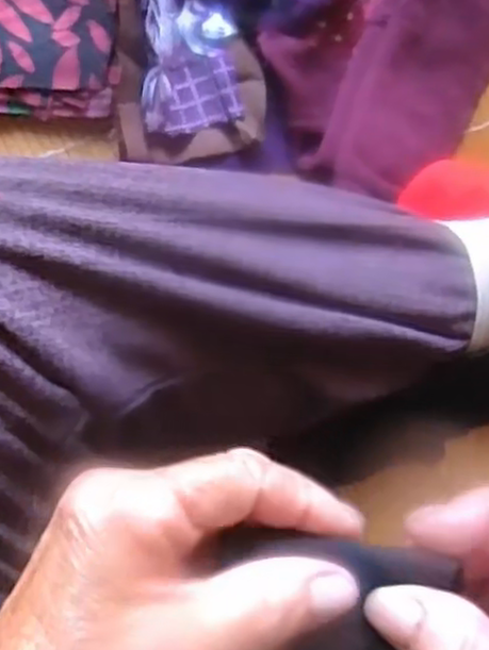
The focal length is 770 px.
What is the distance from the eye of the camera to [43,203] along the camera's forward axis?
0.837 ft

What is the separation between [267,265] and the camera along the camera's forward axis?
30.2 cm

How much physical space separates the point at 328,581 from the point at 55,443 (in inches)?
4.10

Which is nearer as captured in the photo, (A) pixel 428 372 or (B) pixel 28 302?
(B) pixel 28 302

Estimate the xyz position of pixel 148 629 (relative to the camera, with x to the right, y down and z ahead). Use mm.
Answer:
(-23, 74, 186)

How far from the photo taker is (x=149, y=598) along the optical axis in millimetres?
188

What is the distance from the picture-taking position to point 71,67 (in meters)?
0.358

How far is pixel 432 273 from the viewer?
346 mm

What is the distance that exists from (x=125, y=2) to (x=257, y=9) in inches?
2.79

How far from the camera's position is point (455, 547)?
0.206 meters

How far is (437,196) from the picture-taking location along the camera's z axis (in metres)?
0.395

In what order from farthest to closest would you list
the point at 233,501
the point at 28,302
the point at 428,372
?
the point at 428,372 → the point at 28,302 → the point at 233,501

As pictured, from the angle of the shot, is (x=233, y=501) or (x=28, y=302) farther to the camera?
(x=28, y=302)

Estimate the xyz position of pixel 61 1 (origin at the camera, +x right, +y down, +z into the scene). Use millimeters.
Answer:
(-85, -150, 359)

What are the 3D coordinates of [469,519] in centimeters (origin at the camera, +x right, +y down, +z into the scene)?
(5.9, 5.2, 20.6)

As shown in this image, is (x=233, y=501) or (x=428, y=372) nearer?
(x=233, y=501)

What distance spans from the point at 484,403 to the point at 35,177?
0.256 meters

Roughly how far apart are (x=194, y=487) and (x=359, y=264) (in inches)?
6.25

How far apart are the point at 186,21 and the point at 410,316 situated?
0.589 feet

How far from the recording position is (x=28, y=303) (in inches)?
9.47

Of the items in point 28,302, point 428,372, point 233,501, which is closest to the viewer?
point 233,501

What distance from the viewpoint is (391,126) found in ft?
1.309
